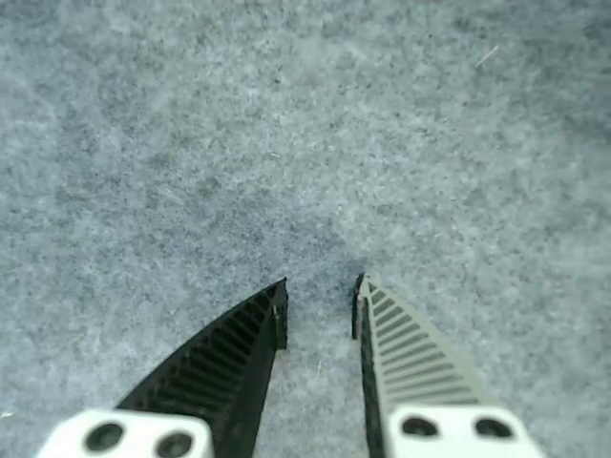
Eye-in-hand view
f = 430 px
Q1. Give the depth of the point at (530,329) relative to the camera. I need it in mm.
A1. roughly 121 millimeters

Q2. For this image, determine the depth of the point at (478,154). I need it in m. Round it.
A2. roughly 0.12 meters

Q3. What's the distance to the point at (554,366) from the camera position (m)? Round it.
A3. roughly 0.12 meters

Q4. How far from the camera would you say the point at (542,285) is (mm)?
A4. roughly 119 millimeters

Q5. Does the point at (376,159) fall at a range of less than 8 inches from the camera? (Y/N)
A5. Y

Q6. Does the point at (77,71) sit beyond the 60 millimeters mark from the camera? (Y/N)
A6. Y

